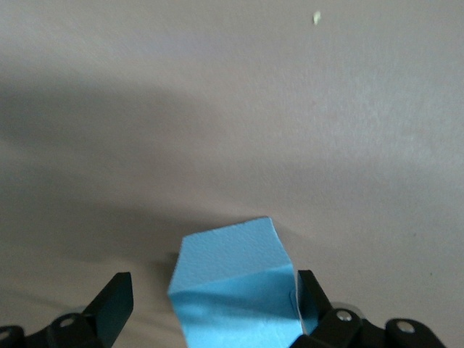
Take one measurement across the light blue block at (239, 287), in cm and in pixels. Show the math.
Actual size ≈ 6.1 cm
Edge pixels: (170, 298), (293, 279)
Apparent size = sqrt((293 - 170)^2 + (298 - 279)^2) = 124 px
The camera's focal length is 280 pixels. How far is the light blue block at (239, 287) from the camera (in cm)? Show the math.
Distance from the camera = focal length * actual size / apparent size = 280 * 6.1 / 124 = 13.8 cm
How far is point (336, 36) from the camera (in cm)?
15.9
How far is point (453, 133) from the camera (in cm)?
17.5
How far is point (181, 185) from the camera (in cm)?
17.7
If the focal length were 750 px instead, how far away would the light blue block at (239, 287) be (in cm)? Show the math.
Distance from the camera = focal length * actual size / apparent size = 750 * 6.1 / 124 = 36.9 cm
